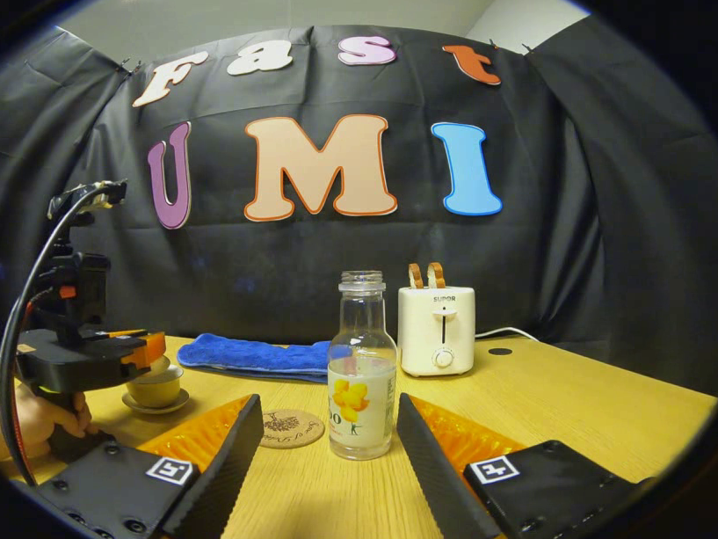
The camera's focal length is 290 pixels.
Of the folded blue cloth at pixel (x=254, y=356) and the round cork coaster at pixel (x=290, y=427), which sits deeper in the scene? folded blue cloth
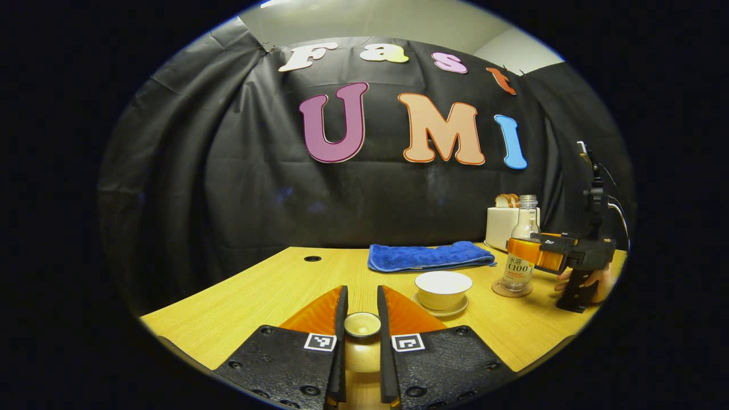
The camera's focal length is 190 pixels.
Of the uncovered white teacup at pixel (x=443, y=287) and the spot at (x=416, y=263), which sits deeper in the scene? spot at (x=416, y=263)
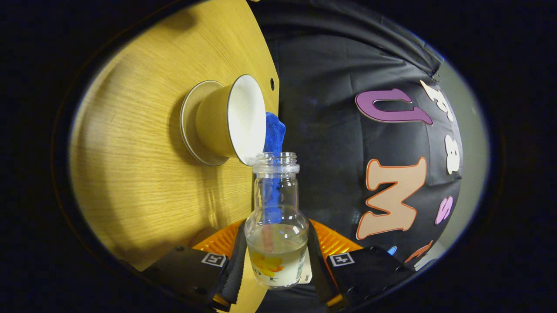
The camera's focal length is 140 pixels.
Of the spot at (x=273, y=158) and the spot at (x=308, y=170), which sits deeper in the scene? spot at (x=308, y=170)
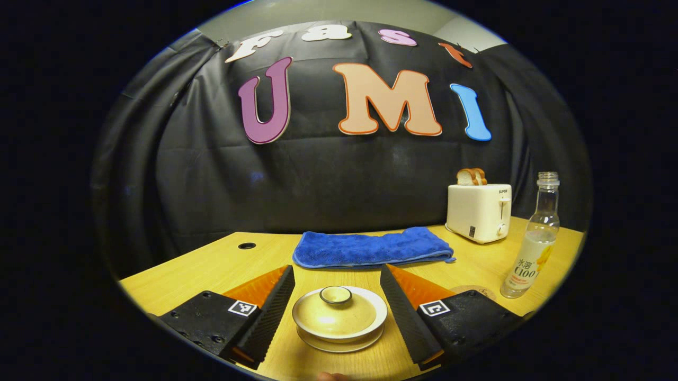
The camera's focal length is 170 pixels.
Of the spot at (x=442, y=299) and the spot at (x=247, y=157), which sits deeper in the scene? spot at (x=247, y=157)
